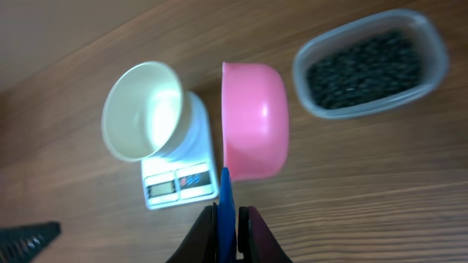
<question>Pulling the bowl near (406, 20) to centre it in the picture: is the trailing edge its left or right side?</question>
<answer>right</answer>
<question>Where would you grab the bowl near (406, 20), its right or left side, to pull it out toward the nearest side edge of the image?</question>
<answer>right</answer>
